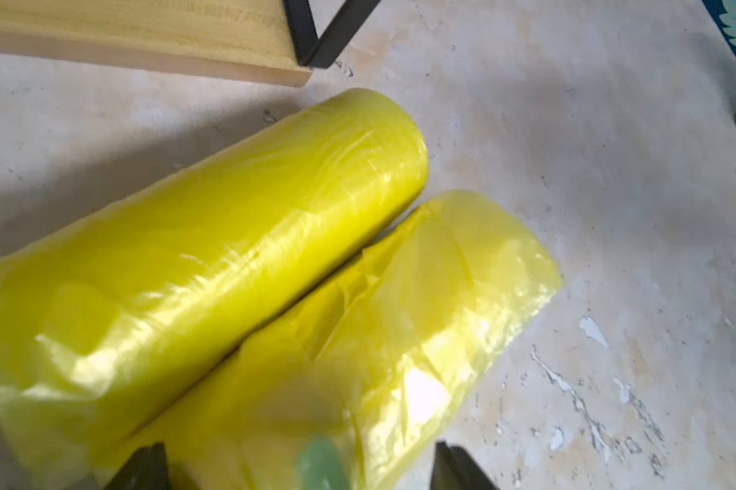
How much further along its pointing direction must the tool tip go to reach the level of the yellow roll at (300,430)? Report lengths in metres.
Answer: 0.007 metres
